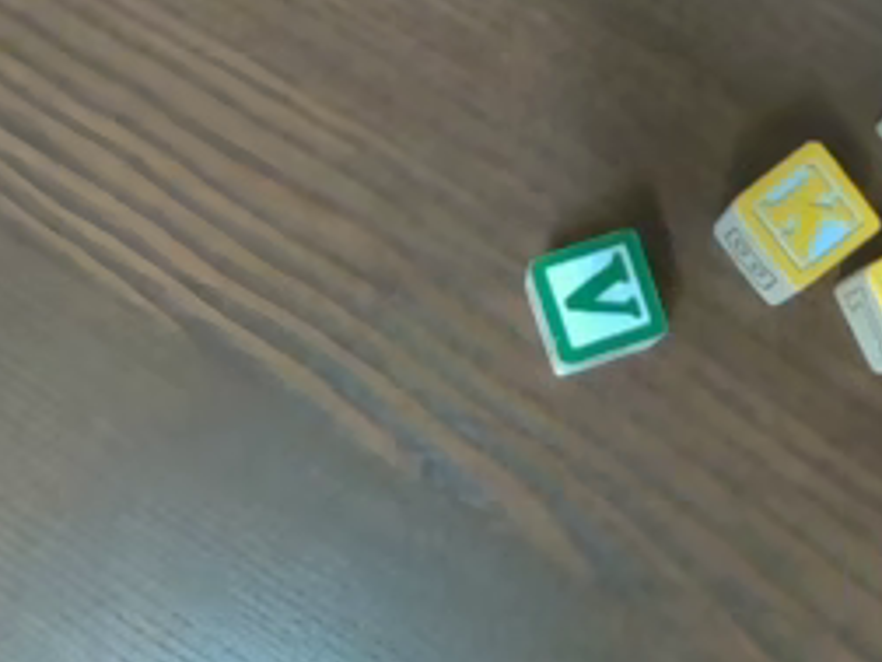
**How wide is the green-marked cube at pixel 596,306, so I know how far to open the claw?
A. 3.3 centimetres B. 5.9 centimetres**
A. 3.3 centimetres

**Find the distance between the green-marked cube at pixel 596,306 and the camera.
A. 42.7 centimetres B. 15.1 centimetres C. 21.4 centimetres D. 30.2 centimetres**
D. 30.2 centimetres

